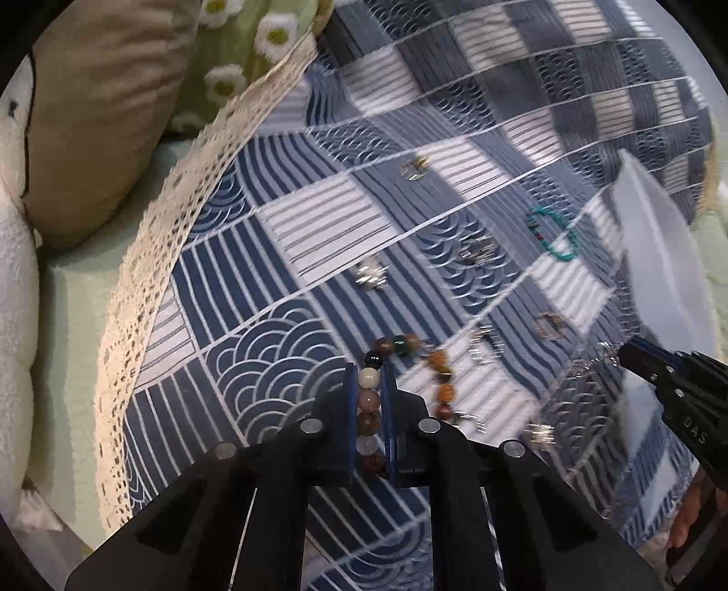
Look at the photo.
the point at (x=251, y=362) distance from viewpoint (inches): 5.7
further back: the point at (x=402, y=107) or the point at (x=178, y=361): point at (x=402, y=107)
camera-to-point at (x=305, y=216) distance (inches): 7.2
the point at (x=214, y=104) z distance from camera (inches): 7.3
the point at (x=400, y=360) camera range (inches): 6.0
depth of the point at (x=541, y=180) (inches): 9.6
